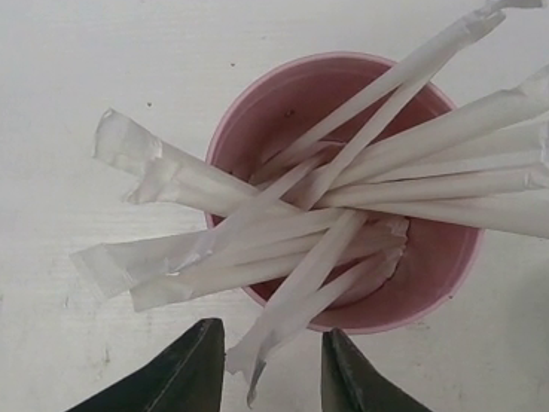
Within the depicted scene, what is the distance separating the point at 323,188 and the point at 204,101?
0.150m

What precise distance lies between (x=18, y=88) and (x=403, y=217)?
26.7cm

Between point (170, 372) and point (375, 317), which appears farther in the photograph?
point (375, 317)

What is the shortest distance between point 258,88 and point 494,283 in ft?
0.722

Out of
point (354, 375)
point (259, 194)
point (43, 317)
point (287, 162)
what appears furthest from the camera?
point (43, 317)

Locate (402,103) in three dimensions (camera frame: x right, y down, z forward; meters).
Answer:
(0.047, -0.037, 0.219)

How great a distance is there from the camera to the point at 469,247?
0.215 meters

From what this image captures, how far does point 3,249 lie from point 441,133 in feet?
0.945

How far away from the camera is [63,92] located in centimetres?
38.4

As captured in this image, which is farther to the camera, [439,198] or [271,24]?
[271,24]

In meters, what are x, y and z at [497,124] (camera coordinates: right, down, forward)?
(0.071, -0.026, 0.188)

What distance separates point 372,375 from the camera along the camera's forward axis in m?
0.105

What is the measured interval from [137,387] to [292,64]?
154mm

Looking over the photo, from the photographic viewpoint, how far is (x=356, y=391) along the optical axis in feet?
0.309

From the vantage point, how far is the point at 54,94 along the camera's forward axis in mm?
384

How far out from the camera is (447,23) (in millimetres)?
382

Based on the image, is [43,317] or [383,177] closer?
[383,177]

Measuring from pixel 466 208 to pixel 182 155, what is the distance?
9.9cm

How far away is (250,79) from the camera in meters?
0.381

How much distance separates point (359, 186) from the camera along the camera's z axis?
0.825ft

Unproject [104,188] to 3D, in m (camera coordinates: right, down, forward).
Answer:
(-0.107, -0.011, 0.376)

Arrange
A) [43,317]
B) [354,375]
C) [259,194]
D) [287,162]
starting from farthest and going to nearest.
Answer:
[43,317]
[287,162]
[259,194]
[354,375]

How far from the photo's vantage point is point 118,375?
362mm
